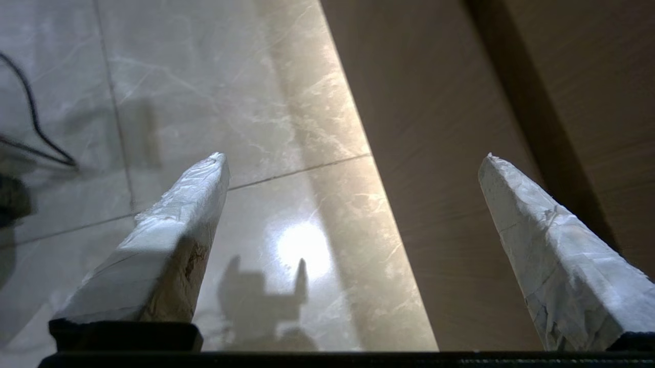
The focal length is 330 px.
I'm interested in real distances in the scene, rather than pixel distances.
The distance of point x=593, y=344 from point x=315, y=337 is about 61.0 centimetres.
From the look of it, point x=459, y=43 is 24.1 centimetres from the camera.
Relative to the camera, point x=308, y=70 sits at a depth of 74.5 centimetres.
